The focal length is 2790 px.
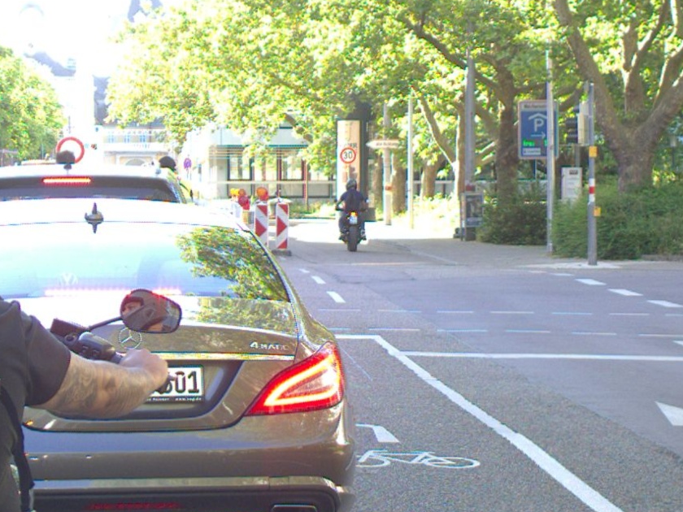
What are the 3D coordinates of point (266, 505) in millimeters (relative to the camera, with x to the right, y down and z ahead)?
(-260, 857, 9653)

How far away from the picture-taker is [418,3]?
73.9m

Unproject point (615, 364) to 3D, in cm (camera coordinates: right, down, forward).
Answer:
(234, 92, 2407)

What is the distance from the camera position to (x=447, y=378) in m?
21.9

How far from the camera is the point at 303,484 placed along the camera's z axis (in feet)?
31.8

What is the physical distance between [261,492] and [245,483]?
6 cm

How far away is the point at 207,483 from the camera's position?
9609mm

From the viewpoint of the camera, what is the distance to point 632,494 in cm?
1390

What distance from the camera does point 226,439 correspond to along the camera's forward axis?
9.73 meters

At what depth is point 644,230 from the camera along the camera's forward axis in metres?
55.5

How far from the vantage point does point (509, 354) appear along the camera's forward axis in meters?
25.2

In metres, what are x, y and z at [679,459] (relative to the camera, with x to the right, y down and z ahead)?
(1.88, 1.13, 15.74)

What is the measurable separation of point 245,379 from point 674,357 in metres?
15.8

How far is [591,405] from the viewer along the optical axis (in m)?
19.4

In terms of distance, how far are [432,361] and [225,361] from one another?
14376mm
